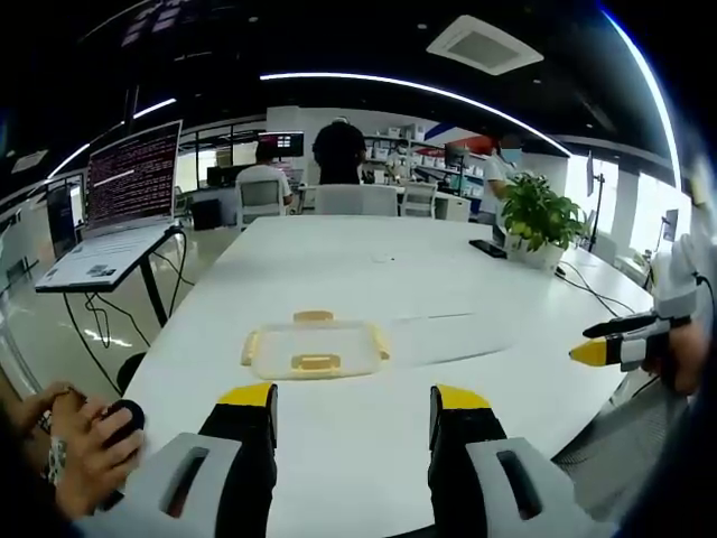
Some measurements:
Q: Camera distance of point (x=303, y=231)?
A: 86.3 cm
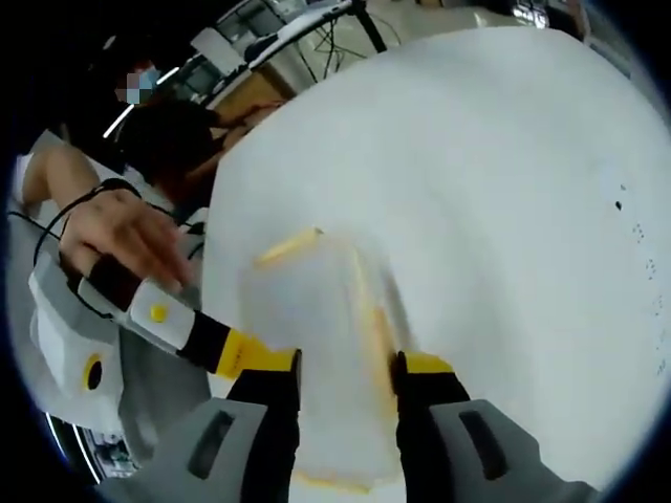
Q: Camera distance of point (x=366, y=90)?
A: 29.7 cm
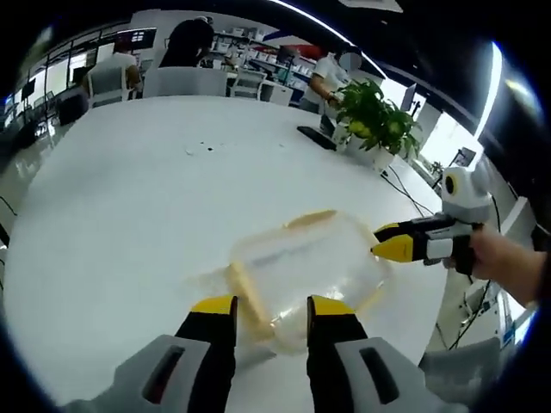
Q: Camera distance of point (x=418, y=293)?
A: 26.4 cm
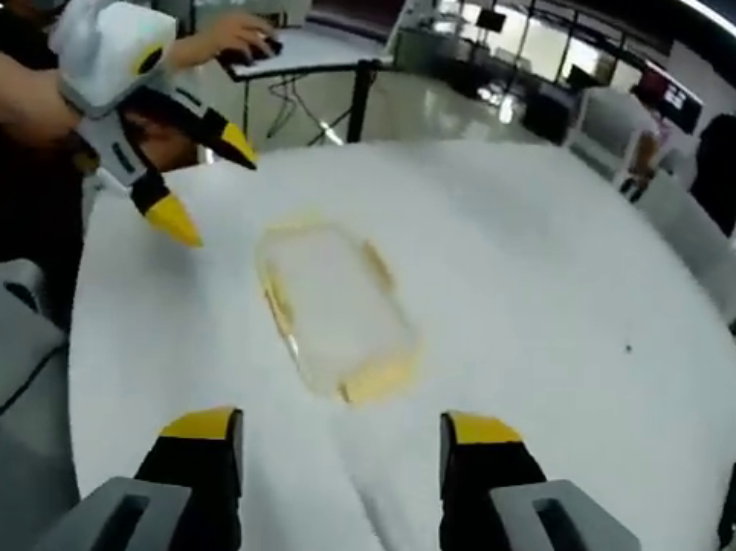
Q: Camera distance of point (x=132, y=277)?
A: 25.9 cm
